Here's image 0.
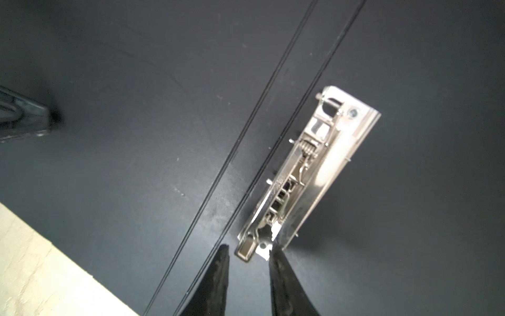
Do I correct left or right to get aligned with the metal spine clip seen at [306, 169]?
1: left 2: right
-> 2
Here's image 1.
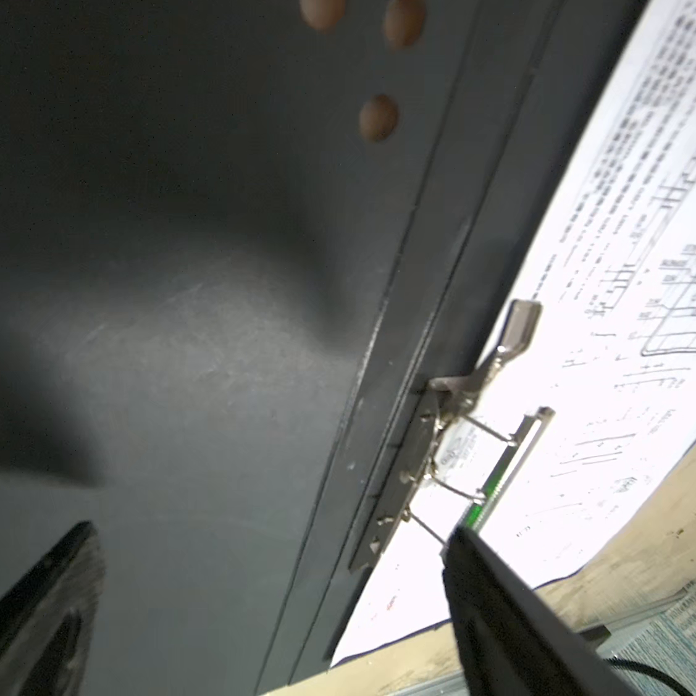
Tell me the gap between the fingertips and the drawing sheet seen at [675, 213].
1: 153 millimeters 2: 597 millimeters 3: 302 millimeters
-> 1
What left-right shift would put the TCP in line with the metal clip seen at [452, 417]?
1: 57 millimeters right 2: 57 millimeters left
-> 1
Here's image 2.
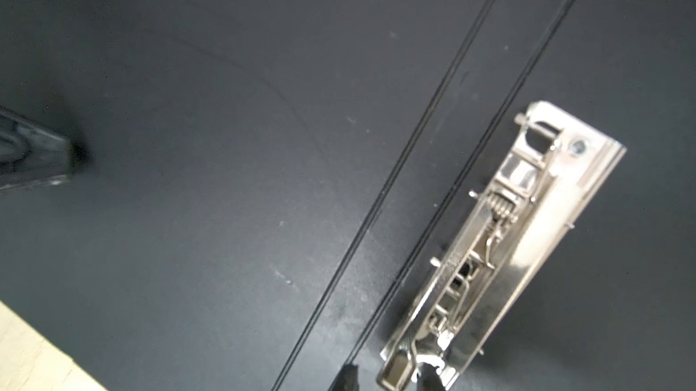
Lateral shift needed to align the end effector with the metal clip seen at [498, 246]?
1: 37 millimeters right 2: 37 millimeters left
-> 1
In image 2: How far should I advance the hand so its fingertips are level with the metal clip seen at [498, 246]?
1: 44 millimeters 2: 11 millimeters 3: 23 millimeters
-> 3
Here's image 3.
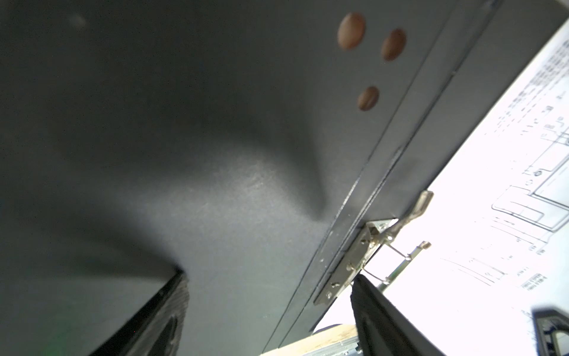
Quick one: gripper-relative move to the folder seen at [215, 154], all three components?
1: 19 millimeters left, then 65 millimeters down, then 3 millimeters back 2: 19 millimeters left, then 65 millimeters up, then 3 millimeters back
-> 2
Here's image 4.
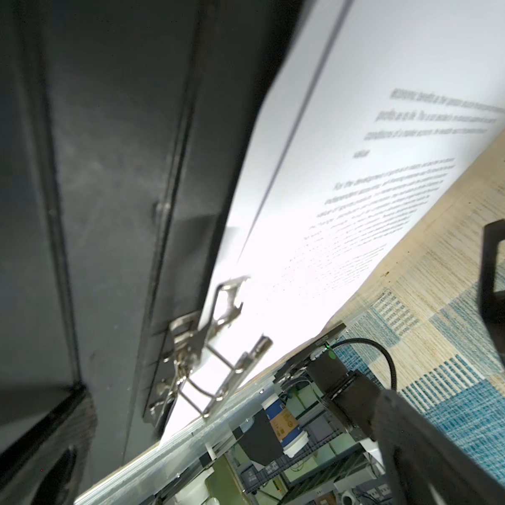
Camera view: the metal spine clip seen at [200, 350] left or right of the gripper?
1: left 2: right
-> 1
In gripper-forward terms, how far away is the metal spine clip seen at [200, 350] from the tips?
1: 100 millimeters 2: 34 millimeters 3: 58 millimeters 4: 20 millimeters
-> 2
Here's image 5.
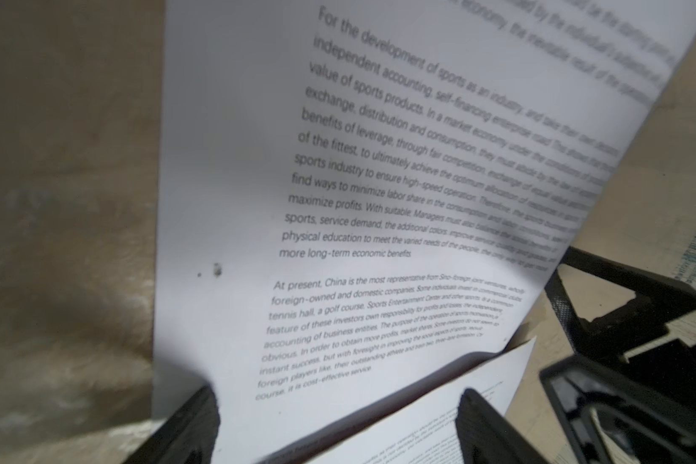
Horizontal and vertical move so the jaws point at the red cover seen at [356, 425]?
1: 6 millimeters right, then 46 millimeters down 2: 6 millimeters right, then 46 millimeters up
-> 1
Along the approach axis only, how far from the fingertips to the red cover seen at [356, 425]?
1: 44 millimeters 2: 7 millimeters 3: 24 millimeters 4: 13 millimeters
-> 3
